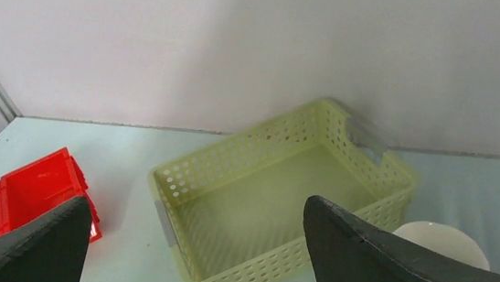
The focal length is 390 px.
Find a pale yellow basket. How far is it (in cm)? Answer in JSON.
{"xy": [232, 190], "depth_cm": 61.0}
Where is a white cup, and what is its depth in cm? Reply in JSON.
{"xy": [440, 238], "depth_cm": 36.7}
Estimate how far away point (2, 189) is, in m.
0.630
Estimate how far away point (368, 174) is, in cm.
53.4
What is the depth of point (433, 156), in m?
0.568
